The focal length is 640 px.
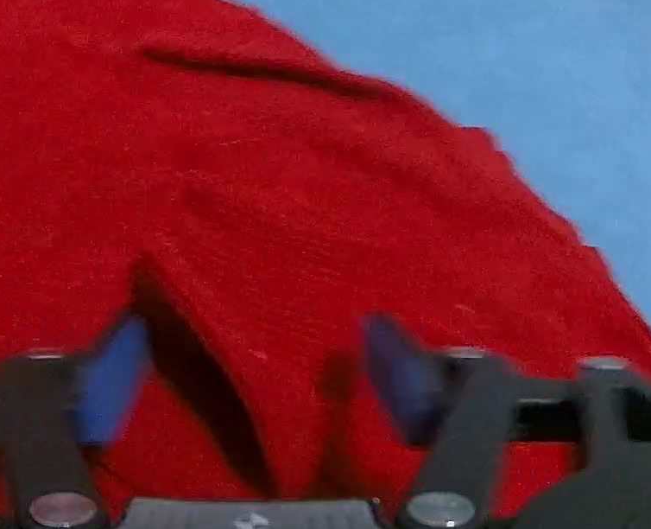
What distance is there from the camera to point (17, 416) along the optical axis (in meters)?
0.08

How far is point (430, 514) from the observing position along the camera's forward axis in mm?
64

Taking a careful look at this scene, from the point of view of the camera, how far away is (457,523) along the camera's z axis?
6.3 centimetres

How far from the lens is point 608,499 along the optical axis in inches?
2.51

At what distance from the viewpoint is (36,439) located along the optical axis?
0.07 metres

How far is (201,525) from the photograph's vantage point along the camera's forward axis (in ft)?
0.20
